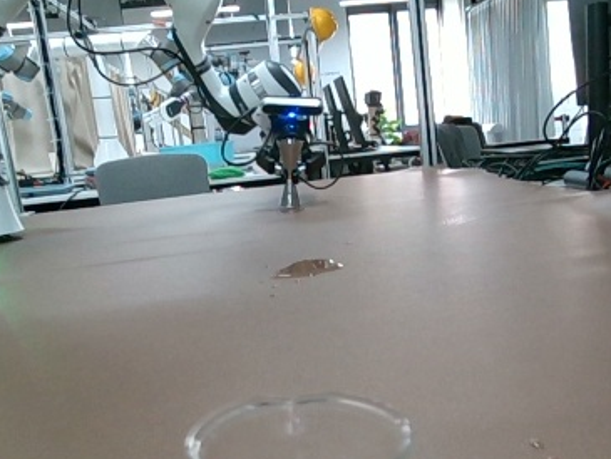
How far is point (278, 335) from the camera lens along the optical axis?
43.0cm

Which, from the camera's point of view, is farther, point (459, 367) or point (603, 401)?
point (459, 367)

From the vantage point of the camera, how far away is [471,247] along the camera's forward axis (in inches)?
25.88

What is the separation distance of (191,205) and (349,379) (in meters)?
1.228

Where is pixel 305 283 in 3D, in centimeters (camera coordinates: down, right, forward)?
(4.9, 0.1, 58.0)

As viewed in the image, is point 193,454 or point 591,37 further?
point 591,37

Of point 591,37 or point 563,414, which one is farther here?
point 591,37

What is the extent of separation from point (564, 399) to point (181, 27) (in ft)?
3.421

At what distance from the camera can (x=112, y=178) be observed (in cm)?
268.8

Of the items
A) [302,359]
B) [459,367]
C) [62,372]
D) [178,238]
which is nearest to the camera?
[459,367]

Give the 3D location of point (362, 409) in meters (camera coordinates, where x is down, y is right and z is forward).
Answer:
(0.046, 0.015, 0.162)

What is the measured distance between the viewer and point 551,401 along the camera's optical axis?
0.915 ft

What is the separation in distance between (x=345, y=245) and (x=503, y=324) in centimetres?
36.1

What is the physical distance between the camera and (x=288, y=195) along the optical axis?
1.201 m

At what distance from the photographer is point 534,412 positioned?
0.885ft

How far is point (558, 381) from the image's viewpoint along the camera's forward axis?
11.84 inches

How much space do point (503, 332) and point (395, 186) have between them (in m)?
1.060

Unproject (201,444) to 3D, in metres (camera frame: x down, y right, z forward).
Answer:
(0.050, -0.024, 0.150)

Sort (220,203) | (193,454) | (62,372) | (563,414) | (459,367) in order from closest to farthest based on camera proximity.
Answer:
(193,454) < (563,414) < (459,367) < (62,372) < (220,203)

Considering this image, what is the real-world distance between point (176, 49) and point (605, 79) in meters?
0.813

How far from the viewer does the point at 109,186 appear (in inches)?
105.15

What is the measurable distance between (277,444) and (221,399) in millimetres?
175

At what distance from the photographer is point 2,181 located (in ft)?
3.833
